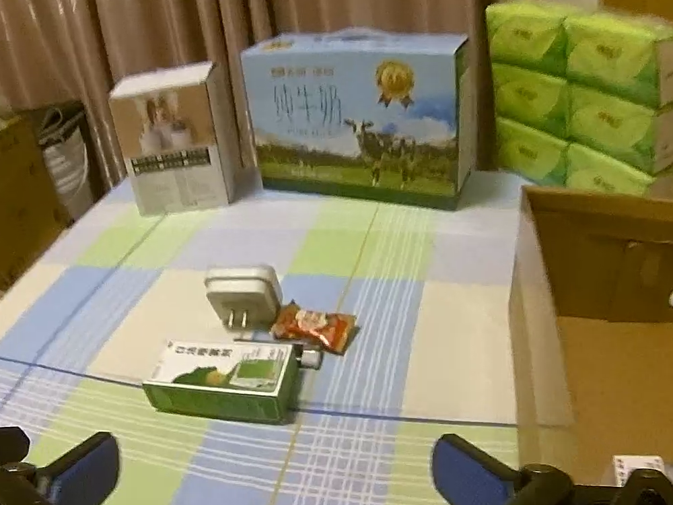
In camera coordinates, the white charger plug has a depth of 43.9 cm.
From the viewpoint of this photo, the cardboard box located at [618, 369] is 35.2 cm away.
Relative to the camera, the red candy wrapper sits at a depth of 43.4 cm.
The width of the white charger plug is 6.5 cm.
